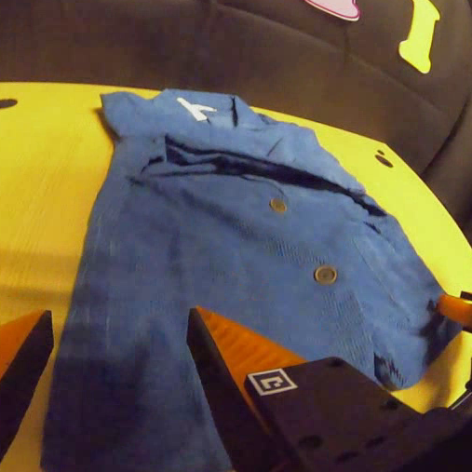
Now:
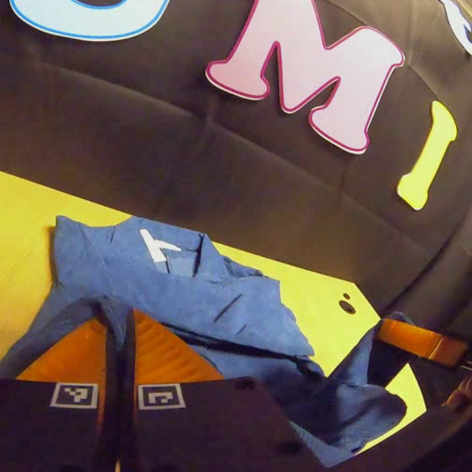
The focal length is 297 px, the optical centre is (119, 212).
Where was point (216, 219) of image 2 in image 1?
[242, 82]
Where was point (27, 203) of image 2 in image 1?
[66, 98]
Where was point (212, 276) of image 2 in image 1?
[252, 126]
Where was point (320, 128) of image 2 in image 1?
[313, 1]
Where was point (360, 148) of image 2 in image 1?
[354, 16]
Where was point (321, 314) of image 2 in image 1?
[361, 164]
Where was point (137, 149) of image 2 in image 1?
[155, 36]
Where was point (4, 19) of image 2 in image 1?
out of view
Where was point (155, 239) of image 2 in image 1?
[192, 104]
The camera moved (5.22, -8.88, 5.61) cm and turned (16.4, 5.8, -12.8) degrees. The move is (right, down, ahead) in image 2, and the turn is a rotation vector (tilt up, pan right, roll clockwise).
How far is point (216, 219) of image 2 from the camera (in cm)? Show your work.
Match in image 1: (242, 82)
Lens distortion: too large to triangulate
Estimated depth ≈ 58.0 cm
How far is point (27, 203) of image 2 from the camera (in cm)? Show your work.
Match in image 1: (66, 98)
Lens distortion: too large to triangulate
Estimated depth ≈ 50.8 cm
